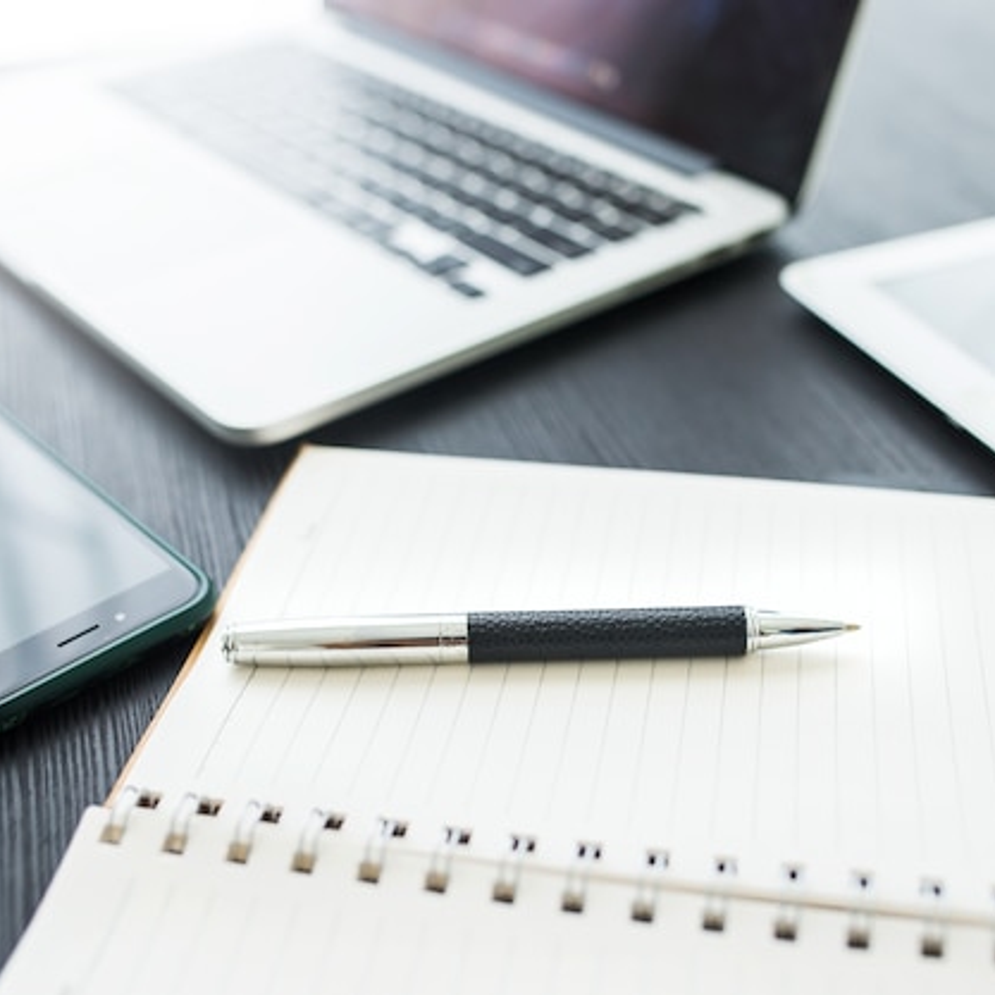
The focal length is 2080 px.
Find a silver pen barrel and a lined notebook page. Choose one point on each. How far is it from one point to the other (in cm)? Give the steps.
Silver pen barrel: pixel (349, 640), depth ~ 47.3 cm
Lined notebook page: pixel (700, 743), depth ~ 45.3 cm
Gap across the image ~ 8.1 cm
Depth gap = 47.3 - 45.3 = 2.0 cm
Distance = sqrt(gap across the image**2 + depth gap**2) = sqrt(8.1**2 + 2.0**2) = 8.3 cm
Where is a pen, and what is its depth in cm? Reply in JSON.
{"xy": [518, 638], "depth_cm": 47.3}
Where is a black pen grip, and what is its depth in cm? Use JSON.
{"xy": [604, 633], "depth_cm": 47.2}
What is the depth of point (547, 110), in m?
0.70
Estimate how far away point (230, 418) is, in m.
0.54
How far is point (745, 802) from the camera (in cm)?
43.9
